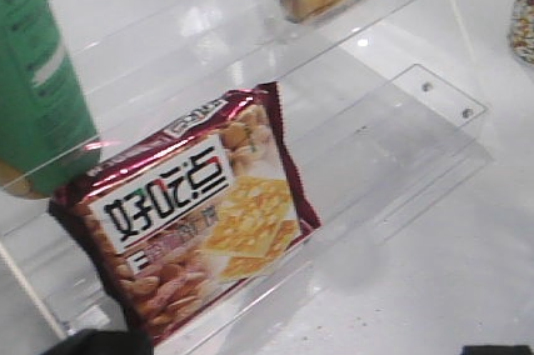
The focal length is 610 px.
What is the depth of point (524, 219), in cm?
46.3
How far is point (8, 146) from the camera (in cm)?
31.6
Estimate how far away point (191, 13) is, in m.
0.617
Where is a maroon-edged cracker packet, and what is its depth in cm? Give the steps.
Pixel: (193, 213)
Opposite edges: (98, 272), (289, 156)
Size in the image = sqrt((289 - 98)^2 + (272 - 156)^2) = 223 px
Actual size ≈ 13.7 cm
Depth = focal length * actual size / size in the image = 610 * 13.7 / 223 = 37.5 cm
